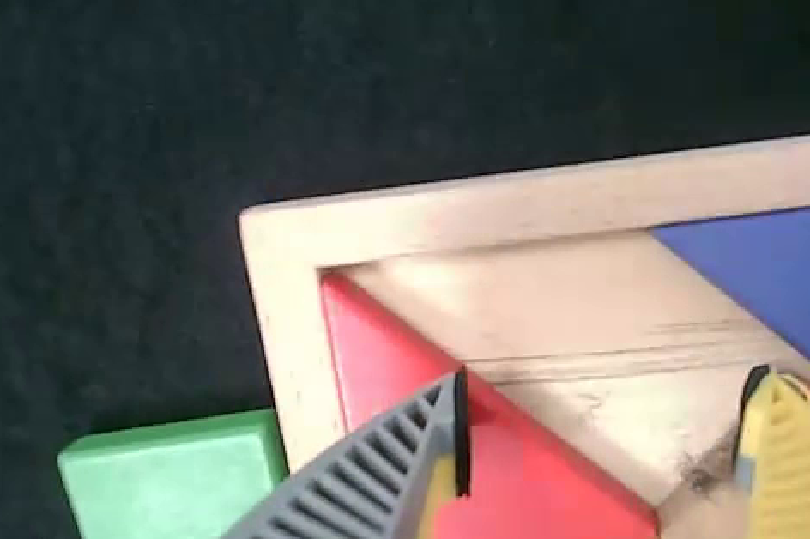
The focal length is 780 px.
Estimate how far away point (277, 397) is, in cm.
12.5
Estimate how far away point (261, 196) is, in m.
0.121
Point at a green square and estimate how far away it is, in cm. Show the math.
Pixel: (155, 493)
Endpoints: (82, 536), (285, 472)
Size in the image = sqrt((285 - 82)^2 + (536 - 472)^2) = 213 px
Actual size: about 3.5 cm
Depth = focal length * actual size / size in the image = 780 * 3.5 / 213 = 12.8 cm
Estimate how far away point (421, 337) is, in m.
0.125
